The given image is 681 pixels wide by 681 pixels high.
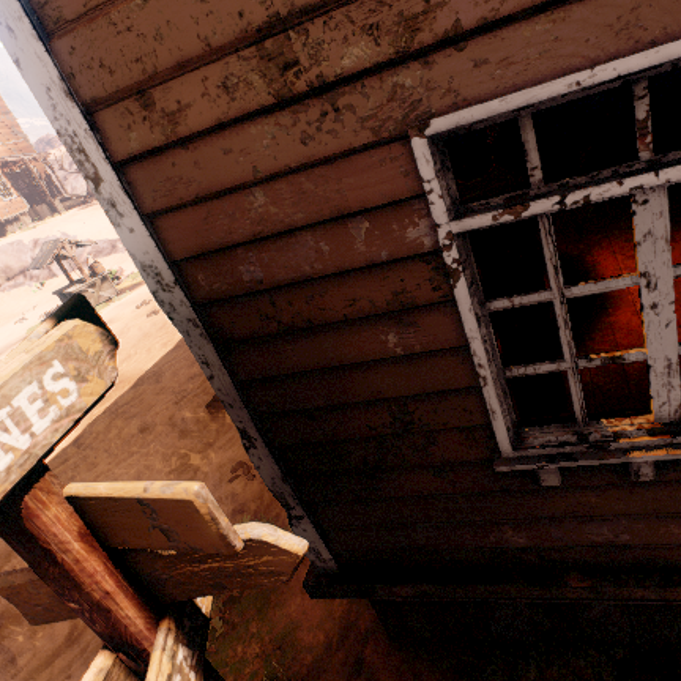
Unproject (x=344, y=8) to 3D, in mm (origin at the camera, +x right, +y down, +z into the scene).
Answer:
(20, -1024, 1562)

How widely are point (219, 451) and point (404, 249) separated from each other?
5.66m

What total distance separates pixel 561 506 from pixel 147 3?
263 cm

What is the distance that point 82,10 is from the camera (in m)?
1.83

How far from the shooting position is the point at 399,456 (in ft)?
8.15

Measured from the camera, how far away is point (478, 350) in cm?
199

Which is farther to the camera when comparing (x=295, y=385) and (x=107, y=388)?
(x=295, y=385)

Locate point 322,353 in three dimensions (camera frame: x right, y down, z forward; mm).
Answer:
(-69, 61, 2291)

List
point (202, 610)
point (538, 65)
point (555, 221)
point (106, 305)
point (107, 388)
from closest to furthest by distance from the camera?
point (538, 65), point (107, 388), point (202, 610), point (555, 221), point (106, 305)

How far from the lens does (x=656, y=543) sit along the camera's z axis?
7.47 ft

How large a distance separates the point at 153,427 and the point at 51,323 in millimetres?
6734

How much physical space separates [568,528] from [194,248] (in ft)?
7.23

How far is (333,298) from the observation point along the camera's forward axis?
6.96ft

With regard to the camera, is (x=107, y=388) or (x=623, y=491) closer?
(x=107, y=388)

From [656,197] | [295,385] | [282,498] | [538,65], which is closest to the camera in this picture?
[538,65]

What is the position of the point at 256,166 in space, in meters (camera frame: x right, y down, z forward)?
(-0.30, -0.65, 1.91)

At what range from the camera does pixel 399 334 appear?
2115 mm

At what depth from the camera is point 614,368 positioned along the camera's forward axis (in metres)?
3.82

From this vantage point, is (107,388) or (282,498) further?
(282,498)

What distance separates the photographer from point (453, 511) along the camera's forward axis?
8.48 feet

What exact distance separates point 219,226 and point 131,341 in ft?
38.2

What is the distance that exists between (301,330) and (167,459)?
18.8 feet

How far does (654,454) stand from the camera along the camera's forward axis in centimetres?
192
